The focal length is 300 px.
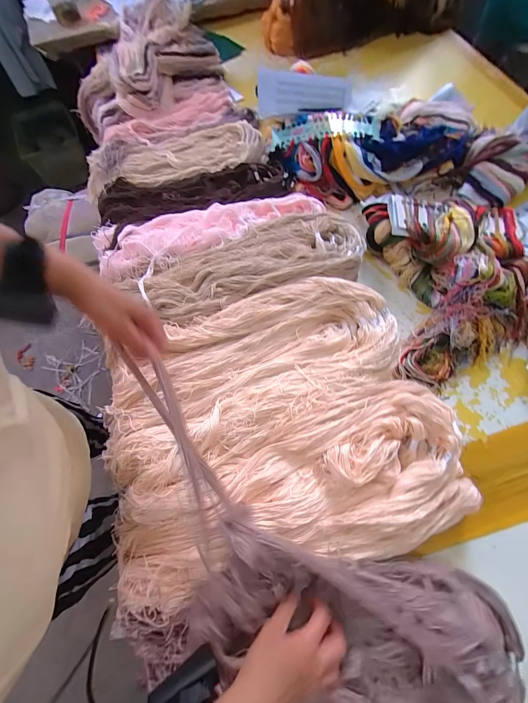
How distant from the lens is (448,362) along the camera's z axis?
0.54 metres

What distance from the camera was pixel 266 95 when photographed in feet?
2.69

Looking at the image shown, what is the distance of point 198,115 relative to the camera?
2.763ft

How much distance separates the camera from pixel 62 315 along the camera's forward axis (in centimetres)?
135.0

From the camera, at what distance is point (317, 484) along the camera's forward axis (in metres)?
0.44

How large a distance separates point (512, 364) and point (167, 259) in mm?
691

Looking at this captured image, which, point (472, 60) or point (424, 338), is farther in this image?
point (472, 60)

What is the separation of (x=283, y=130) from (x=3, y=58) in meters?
1.59

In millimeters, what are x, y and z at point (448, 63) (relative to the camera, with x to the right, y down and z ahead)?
(639, -1002, 1031)

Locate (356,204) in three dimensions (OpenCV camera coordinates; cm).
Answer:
(22.5, -35.6, 72.0)

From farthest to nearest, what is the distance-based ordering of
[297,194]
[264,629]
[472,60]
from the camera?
[472,60]
[297,194]
[264,629]

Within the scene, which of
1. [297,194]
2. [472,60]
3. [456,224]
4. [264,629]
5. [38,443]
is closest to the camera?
[38,443]

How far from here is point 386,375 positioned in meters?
0.48

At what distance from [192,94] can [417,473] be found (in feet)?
3.70

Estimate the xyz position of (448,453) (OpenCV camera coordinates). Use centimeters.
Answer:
(26.7, 14.8, 43.0)

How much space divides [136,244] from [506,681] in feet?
2.78

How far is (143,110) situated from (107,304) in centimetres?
81.3

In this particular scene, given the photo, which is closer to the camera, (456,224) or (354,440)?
(354,440)

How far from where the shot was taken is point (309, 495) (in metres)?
0.43

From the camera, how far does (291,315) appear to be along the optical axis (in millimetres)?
531

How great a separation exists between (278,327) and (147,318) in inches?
9.41

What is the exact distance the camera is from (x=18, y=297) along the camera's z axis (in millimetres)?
322

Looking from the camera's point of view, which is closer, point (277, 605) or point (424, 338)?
point (277, 605)
